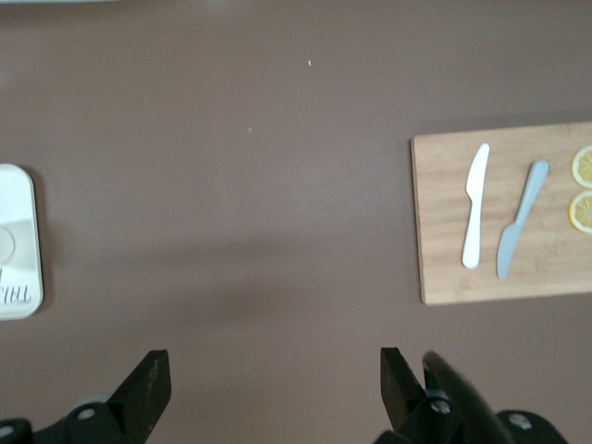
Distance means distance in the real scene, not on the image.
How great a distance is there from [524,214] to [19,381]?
0.770m

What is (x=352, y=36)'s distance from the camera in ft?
1.652

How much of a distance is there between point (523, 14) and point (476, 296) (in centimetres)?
40.3

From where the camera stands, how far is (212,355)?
522 millimetres

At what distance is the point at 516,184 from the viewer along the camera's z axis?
494 mm

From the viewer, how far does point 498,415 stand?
0.318 ft

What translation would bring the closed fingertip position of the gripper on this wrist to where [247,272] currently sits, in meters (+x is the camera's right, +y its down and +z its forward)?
(-0.062, 0.011, 0.353)

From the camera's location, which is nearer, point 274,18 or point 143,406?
point 143,406

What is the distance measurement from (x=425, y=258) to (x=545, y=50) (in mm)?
340

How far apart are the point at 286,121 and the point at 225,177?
4.63 inches

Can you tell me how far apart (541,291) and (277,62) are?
49.5 cm

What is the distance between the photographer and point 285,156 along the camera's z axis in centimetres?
51.1

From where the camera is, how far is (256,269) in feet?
1.695

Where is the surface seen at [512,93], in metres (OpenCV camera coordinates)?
(0.305, -0.184, 0.504)

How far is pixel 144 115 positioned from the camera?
51.1cm

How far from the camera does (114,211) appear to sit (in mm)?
516

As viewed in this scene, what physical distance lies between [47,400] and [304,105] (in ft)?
1.886

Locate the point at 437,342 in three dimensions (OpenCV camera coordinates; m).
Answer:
(0.202, 0.173, 0.517)

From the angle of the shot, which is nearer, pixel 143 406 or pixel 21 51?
pixel 143 406

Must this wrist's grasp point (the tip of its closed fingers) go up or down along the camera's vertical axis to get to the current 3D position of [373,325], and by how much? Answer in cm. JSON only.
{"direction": "down", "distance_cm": 8.7}

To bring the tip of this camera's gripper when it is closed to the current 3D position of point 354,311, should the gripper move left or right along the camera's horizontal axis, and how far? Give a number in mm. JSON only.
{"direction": "right", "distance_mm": 92}

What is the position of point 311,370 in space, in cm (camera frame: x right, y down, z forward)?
(1.9, 21.5, 52.1)

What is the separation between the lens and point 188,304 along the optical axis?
20.46 inches

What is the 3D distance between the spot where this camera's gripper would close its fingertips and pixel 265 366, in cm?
38.9

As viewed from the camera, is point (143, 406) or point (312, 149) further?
point (312, 149)
